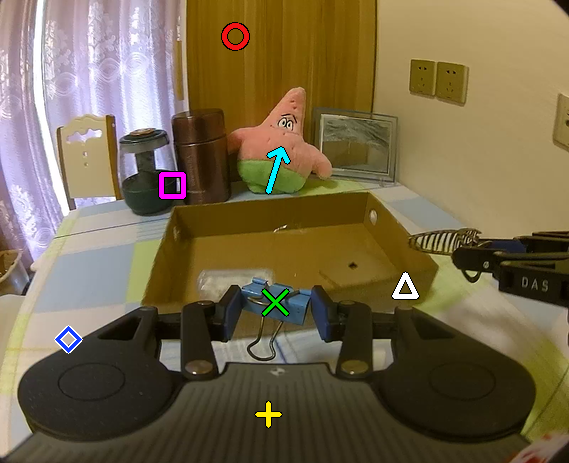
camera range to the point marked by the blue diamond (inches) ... 9.2
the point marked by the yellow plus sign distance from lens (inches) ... 1.8
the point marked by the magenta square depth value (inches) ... 20.2
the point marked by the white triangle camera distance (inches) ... 10.7
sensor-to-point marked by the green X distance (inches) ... 5.6
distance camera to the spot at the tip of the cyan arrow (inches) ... 20.1
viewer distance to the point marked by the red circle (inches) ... 18.4
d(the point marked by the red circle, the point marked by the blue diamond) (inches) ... 24.8
